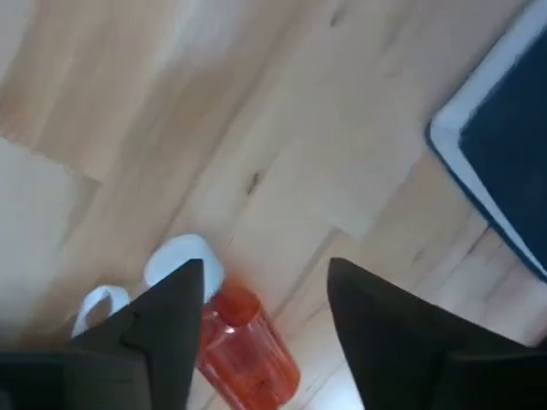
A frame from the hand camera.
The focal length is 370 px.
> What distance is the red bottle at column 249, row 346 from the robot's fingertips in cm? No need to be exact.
9cm
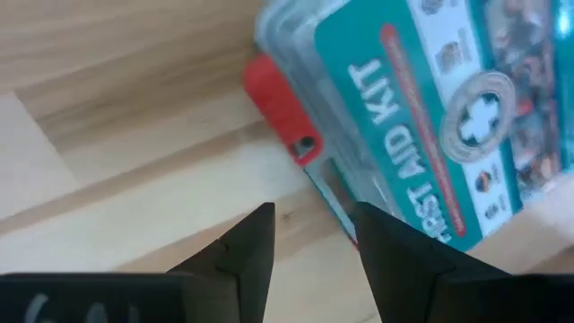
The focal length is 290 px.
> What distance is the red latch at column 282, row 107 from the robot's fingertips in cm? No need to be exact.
4cm
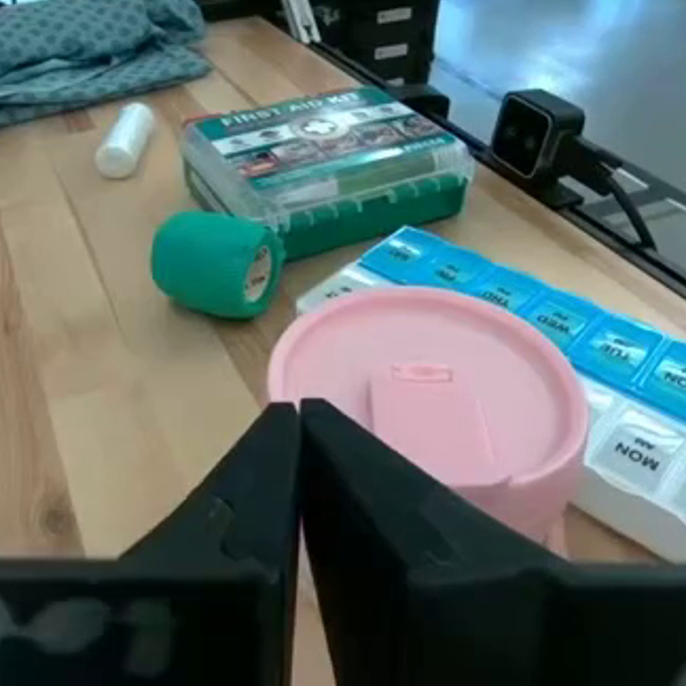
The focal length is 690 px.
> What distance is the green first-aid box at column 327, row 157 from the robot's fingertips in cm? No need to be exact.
30cm
